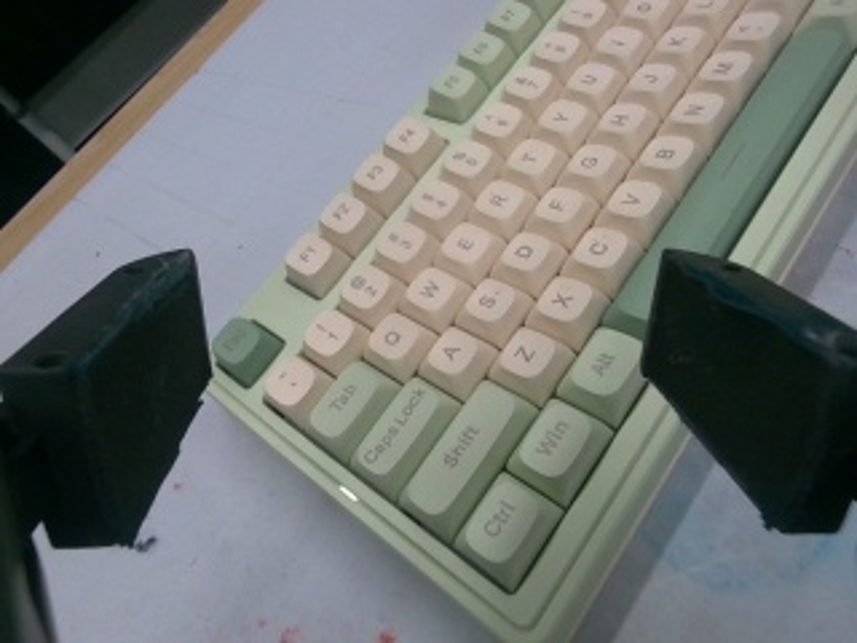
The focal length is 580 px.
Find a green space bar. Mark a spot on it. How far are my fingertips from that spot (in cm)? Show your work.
Where the fingertips would meet: pixel (422, 296), depth ~ 10.8 cm
Green space bar: pixel (711, 218), depth ~ 15.7 cm
Ahead = object depth - fingertip depth = 15.7 - 10.8 = 4.9 cm
Right of the fingertips ~ 8.0 cm
Down from the fingertips ~ -2.4 cm
Total distance = sqrt(ahead**2 + right**2 + down**2) = sqrt(4.9**2 + 8.0**2 + (-2.4)**2) = 9.7 cm
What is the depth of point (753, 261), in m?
0.154
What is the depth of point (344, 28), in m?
0.351
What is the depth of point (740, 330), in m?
0.080
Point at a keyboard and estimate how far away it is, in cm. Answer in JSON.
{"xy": [636, 127], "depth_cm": 18.1}
